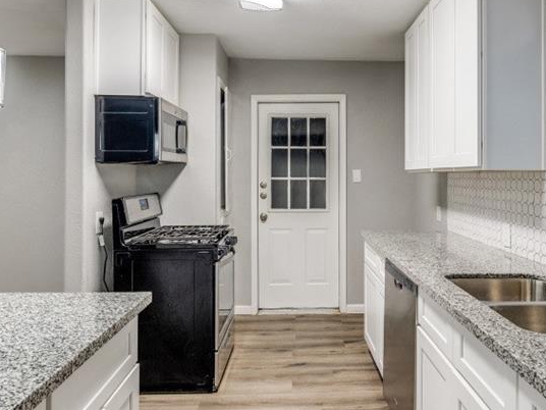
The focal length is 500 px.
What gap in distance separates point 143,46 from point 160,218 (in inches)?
51.2

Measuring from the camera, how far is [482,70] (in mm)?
2111

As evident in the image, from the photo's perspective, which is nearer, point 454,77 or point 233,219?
point 454,77

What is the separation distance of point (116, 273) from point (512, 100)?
241 centimetres

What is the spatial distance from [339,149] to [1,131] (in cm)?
306

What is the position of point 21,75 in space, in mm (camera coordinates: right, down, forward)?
(-2224, -1167, 4651)

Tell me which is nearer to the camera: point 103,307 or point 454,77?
point 103,307

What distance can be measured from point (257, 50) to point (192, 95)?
2.66 ft

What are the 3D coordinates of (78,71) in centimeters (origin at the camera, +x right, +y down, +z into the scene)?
(-110, -77, 294)

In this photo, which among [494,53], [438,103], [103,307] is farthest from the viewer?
[438,103]

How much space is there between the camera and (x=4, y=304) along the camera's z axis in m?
1.67

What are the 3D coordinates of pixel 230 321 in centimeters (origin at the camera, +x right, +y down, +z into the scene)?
(-28, 80, 355)

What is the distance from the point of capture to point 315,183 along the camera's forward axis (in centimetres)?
470

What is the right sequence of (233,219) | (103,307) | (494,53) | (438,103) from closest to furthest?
(103,307) < (494,53) < (438,103) < (233,219)

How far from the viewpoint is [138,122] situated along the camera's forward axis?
9.62ft

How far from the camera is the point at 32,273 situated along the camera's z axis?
4.75m

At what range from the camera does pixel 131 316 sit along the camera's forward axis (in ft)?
5.35

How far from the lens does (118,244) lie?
313cm

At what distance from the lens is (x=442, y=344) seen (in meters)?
1.76

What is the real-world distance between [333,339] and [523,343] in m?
2.86

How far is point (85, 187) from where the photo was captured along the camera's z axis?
294 cm

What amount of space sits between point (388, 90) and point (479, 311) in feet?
11.3

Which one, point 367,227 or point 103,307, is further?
point 367,227
